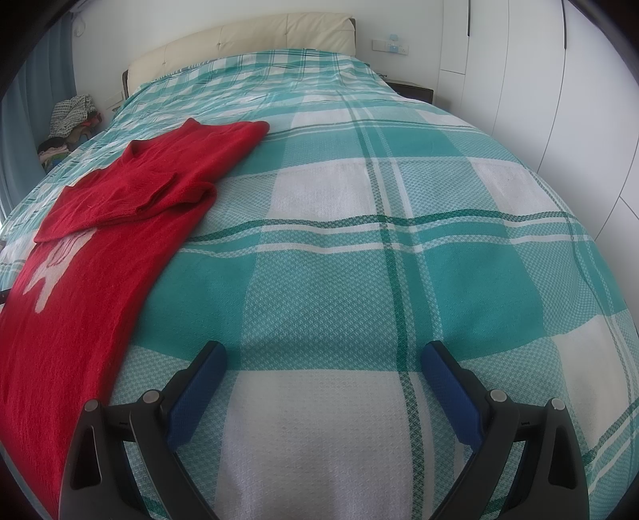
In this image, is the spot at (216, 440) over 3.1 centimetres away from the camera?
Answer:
Yep.
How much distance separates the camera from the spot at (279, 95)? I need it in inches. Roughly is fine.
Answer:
18 inches.
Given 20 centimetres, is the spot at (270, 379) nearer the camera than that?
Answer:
Yep.
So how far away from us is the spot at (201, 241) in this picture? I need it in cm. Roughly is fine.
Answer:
16 centimetres.
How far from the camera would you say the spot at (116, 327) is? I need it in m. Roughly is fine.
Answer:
0.09 metres.
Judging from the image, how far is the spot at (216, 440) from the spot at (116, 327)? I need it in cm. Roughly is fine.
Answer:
8 centimetres.
